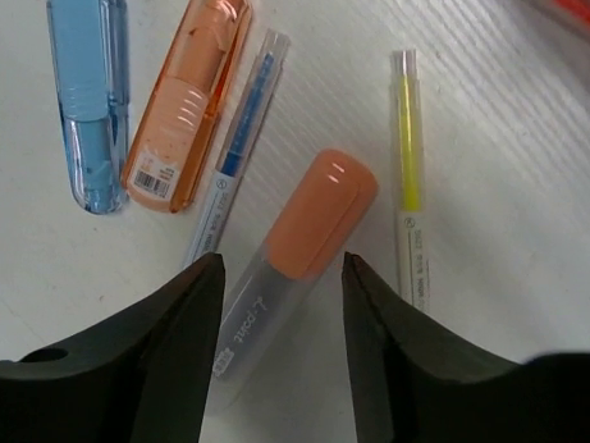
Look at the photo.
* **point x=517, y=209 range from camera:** 16.9 cm
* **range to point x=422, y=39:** 16.4 cm
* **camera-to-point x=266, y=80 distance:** 17.6 cm
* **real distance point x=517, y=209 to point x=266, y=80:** 9.7 cm
